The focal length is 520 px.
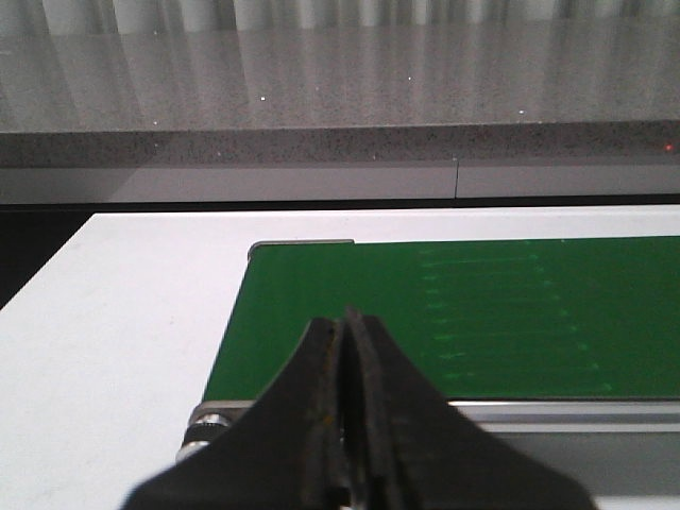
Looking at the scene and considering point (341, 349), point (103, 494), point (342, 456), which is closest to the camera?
point (342, 456)

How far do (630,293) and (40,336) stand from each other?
1.436ft

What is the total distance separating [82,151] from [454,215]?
16.50 inches

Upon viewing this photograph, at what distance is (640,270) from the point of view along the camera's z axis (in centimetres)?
35.3

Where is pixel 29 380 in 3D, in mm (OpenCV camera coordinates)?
(-227, 109, 383)

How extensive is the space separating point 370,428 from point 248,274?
30.2cm

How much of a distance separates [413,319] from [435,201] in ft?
0.987

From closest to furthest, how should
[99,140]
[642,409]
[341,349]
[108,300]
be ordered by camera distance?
[341,349], [642,409], [108,300], [99,140]

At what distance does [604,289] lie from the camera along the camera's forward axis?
338mm

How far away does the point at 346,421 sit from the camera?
0.113 meters

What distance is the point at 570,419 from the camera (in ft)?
0.868

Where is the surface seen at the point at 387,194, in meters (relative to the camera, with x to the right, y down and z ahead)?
(0.053, -0.042, 0.598)

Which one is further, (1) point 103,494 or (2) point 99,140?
(2) point 99,140

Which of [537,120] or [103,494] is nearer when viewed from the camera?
[103,494]

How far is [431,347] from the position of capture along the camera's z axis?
0.298 metres

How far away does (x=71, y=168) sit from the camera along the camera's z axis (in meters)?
0.595

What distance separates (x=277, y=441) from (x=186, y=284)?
435mm

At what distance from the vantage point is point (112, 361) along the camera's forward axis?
396mm

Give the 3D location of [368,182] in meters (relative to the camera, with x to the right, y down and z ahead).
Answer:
(0.031, -0.056, 0.591)

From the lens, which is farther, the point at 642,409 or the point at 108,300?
the point at 108,300

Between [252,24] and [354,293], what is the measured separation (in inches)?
34.27

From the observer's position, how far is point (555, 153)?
546 mm

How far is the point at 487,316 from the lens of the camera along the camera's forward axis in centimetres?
31.9
